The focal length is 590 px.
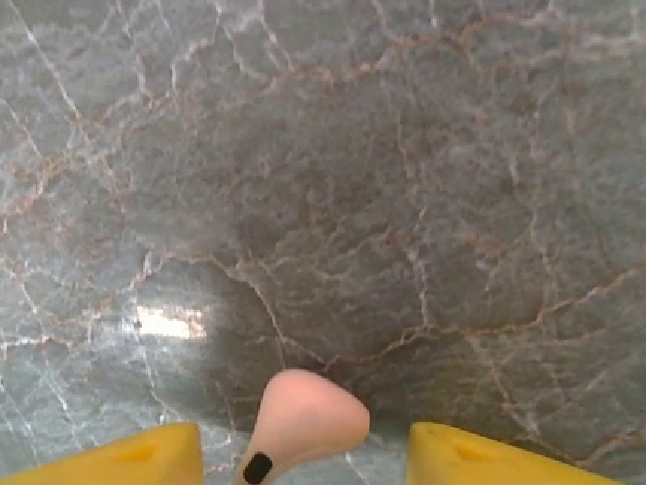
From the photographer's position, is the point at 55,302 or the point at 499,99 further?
the point at 55,302

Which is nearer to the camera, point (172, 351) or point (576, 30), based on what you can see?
point (576, 30)

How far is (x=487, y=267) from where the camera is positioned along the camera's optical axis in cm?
8.2

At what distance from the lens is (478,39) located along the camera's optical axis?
72 mm

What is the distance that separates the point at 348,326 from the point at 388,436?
20mm

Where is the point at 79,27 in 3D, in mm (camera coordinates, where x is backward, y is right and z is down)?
(-83, -36, -31)

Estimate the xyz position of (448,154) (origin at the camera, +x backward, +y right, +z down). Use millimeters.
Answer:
(-78, 17, -12)

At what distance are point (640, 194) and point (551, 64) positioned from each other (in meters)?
0.02

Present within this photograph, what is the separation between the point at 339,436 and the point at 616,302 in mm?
43

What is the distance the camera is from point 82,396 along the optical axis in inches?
4.18

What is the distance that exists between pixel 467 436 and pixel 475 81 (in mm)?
49

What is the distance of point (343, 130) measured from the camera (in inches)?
3.14

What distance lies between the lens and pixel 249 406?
9.9cm

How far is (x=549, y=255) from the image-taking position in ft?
0.26

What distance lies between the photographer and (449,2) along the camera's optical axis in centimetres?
7.2

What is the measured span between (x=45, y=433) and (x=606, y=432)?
99mm

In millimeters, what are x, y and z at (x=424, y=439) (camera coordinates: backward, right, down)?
(-85, 15, 28)

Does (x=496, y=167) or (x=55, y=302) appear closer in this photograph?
(x=496, y=167)

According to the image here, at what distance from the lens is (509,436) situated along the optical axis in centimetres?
9.0

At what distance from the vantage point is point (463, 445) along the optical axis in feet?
0.27
